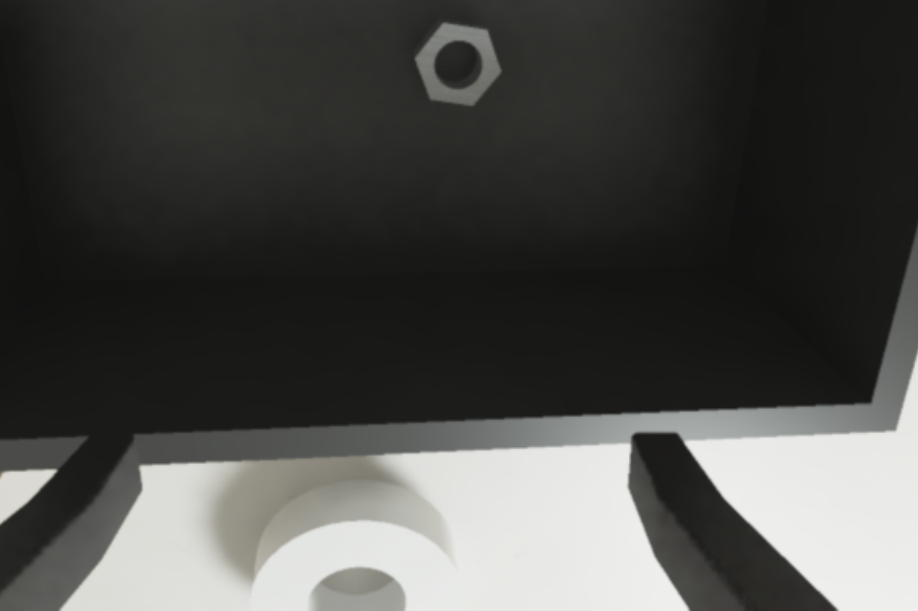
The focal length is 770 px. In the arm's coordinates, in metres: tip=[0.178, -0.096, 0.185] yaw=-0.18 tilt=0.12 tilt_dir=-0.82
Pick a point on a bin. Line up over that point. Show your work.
Bin: pixel (377, 242)
Going straight down, the gripper lands at: (374, 263)
Offset right in the image ≈ 0.002 m
Offset up in the image ≈ 0.006 m
Image right, in the arm's axes = (cos(yaw), sin(yaw)) = (cos(-0.18), sin(-0.18)) = (0.984, -0.179)
Image up, in the arm's axes = (-sin(yaw), cos(yaw)) = (0.179, 0.984)
Move = offset right × image right + offset up × image up = 0.002 × (0.984, -0.179) + 0.006 × (0.179, 0.984) = (0.003, 0.006) m
New position = tip + move = (0.178, -0.096) + (0.003, 0.006) = (0.181, -0.090) m
Distance to move = √(0.003² + 0.006²) = 0.007 m
Lined up before moving (within 0.02 m)? 0.007 < 0.02, so yes
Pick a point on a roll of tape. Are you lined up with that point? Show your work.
Roll of tape: pixel (357, 538)
Going straight down, the gripper lands at: (374, 263)
Offset right in the image ≈ -0.008 m
Offset up in the image ≈ -0.086 m
Image right, in the arm's axes = (cos(yaw), sin(yaw)) = (cos(-0.18), sin(-0.18)) = (0.984, -0.179)
Image up, in the arm's axes = (-sin(yaw), cos(yaw)) = (0.179, 0.984)
Move = offset right × image right + offset up × image up = -0.008 × (0.984, -0.179) + (-0.086) × (0.179, 0.984) = (-0.023, -0.083) m
New position = tip + move = (0.178, -0.096) + (-0.023, -0.083) = (0.155, -0.179) m
Distance to move = √((-0.023)² + (-0.083)²) = 0.086 m
Lined up (within 0.02 m)? 0.086 ≥ 0.02, so no
